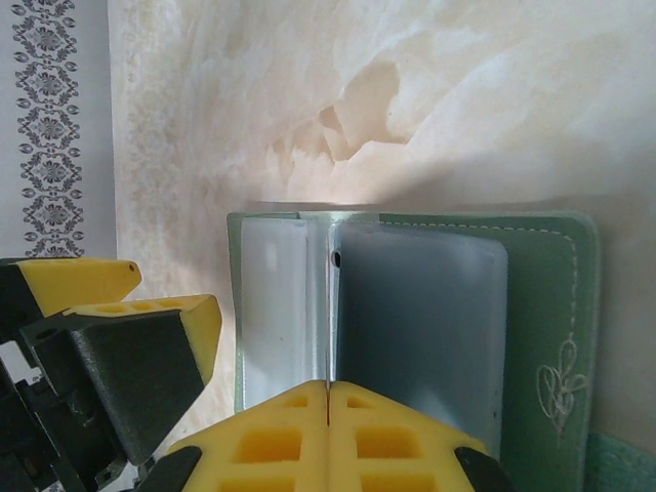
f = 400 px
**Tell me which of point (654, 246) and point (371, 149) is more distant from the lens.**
Point (371, 149).

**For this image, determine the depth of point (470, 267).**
Approximately 9.1 cm.

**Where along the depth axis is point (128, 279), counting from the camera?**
Approximately 25.6 cm.

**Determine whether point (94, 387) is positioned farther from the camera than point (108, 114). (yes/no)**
No.

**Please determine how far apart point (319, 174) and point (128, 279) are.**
Approximately 17.0 cm.

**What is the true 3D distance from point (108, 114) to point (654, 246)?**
Approximately 67.6 cm.

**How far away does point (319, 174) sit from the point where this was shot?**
Approximately 14.9 cm.

